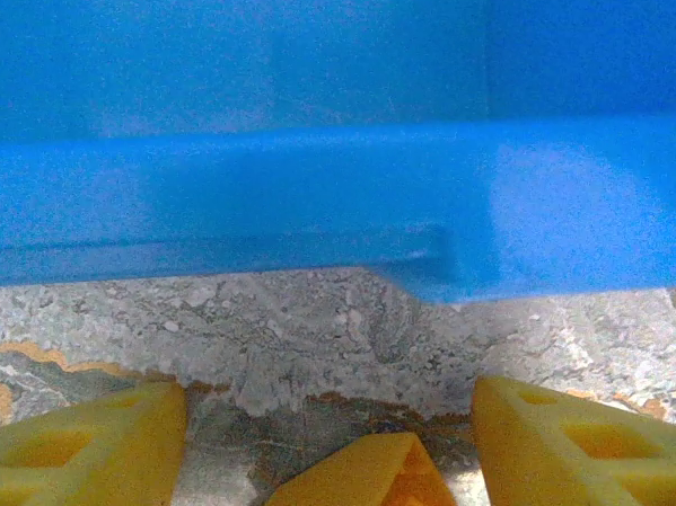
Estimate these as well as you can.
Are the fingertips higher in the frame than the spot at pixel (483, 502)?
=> yes
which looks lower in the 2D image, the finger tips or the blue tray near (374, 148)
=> the finger tips
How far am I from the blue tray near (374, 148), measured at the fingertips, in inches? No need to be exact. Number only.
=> 3
